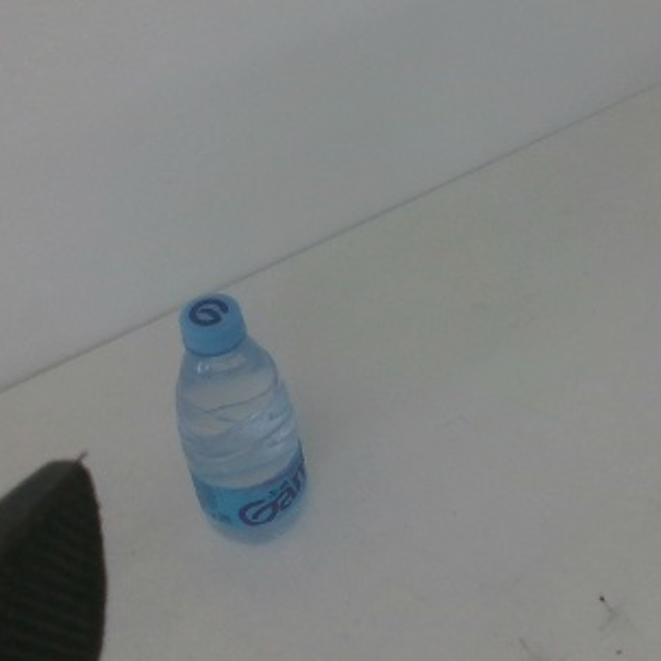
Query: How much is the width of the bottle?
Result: About 0.061 meters
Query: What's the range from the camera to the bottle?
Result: About 0.509 meters
